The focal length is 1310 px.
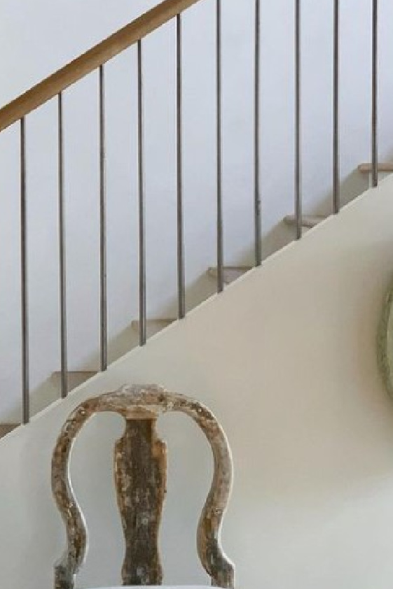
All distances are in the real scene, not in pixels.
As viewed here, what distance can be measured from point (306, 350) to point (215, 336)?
0.24 meters

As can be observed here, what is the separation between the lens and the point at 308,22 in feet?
14.9

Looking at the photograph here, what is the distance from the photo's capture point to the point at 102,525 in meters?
3.34

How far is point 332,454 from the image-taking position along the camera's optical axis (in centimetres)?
338

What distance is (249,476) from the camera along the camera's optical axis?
3363mm

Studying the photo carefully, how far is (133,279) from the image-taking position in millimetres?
4488

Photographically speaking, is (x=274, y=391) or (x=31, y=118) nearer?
(x=274, y=391)

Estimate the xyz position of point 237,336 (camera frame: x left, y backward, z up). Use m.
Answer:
(-0.10, -3.36, -0.11)

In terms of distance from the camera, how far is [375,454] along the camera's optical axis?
11.1ft

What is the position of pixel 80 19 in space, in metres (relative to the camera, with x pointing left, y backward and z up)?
(0.39, -4.44, 0.93)

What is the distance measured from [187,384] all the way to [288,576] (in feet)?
1.85

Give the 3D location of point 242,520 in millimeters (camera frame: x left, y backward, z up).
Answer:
(-119, -3360, -583)

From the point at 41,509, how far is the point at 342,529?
780 mm

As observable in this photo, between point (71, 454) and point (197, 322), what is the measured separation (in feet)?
1.53

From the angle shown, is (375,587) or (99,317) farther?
(99,317)

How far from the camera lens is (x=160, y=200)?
4.50m

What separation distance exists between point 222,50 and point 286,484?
5.64 ft

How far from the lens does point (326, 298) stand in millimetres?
3374

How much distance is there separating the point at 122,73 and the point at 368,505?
1841 mm

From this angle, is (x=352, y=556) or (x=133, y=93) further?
(x=133, y=93)

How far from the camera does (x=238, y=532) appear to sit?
11.0 feet
